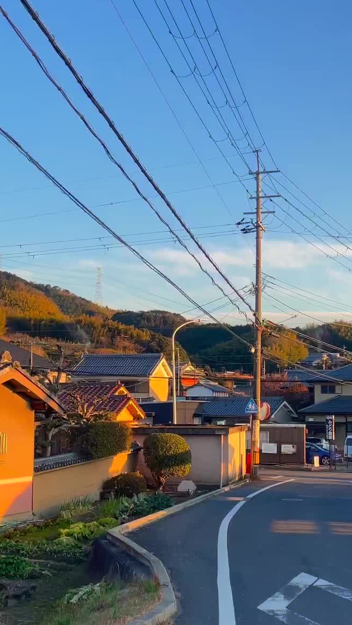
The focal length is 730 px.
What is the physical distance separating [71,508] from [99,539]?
6.86 meters

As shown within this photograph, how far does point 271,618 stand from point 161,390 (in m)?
53.1

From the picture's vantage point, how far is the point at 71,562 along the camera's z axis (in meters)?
13.9

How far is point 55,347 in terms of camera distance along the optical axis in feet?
216

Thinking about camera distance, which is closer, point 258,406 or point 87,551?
point 87,551

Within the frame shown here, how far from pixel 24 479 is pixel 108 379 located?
3895 cm

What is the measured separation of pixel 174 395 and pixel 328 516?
859 inches

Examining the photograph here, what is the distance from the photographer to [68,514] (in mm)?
19570

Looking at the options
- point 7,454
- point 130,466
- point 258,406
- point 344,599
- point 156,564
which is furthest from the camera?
point 258,406

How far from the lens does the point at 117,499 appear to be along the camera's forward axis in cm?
2263

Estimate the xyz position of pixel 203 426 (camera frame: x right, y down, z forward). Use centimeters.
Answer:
(118, 486, 3094)

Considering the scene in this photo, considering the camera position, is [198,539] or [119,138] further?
[198,539]

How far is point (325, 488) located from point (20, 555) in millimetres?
17561

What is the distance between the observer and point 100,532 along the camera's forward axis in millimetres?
16848

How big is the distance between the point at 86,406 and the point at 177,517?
22.7 ft

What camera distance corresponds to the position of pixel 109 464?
82.1 feet

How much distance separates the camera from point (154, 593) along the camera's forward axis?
324 inches

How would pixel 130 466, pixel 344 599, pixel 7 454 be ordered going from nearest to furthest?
pixel 344 599 → pixel 7 454 → pixel 130 466

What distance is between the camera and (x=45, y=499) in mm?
19539

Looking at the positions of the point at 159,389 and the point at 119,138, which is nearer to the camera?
the point at 119,138

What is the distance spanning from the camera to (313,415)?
60.4m

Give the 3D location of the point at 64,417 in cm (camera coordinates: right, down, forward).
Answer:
(-298, 284, 1979)

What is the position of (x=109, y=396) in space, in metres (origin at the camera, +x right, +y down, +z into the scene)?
(-2.45, 3.14, 27.17)
